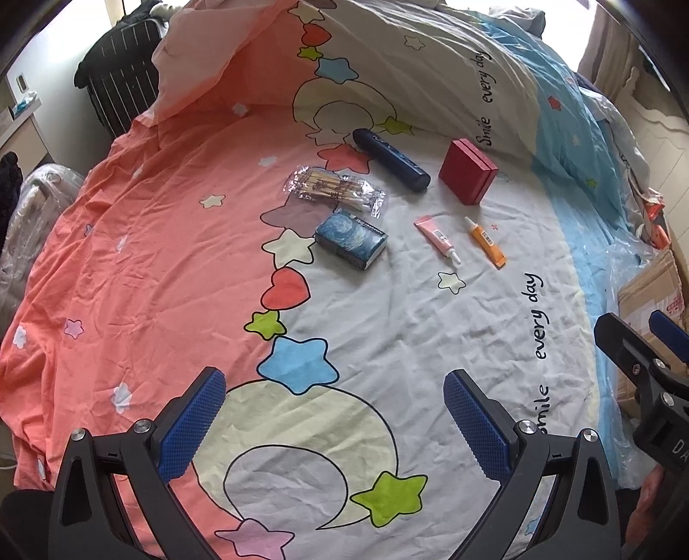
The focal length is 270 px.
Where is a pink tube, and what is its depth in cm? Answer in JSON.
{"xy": [424, 222], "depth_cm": 30.2}
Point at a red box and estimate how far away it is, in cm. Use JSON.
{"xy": [467, 172], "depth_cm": 29.1}
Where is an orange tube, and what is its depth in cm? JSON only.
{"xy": [477, 232], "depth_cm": 29.0}
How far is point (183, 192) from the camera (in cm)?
31.3
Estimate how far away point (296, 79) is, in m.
0.335
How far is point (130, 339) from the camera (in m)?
0.223
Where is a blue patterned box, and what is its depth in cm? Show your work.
Pixel: (343, 234)
Edges: (323, 221), (378, 254)
Size in pixels = sqrt((378 - 323)^2 + (254 - 221)^2) = 64 px
Physical size ≈ 6.6 cm
Depth = focal length * physical size / size in pixels = 270 * 6.6 / 64 = 27.8 cm
